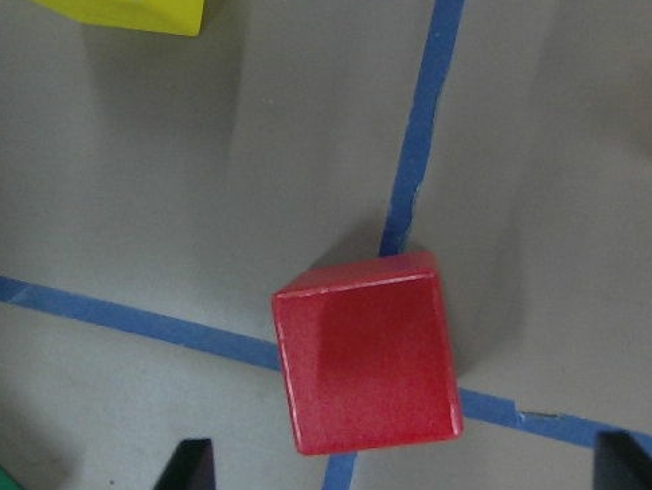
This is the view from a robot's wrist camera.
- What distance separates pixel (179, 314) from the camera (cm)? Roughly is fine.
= 24
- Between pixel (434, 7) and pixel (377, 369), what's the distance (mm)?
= 123
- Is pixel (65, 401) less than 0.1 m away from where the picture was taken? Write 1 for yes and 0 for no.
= 0
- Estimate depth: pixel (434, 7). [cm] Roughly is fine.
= 21
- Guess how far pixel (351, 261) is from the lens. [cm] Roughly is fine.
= 22
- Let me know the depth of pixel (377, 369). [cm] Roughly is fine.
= 17
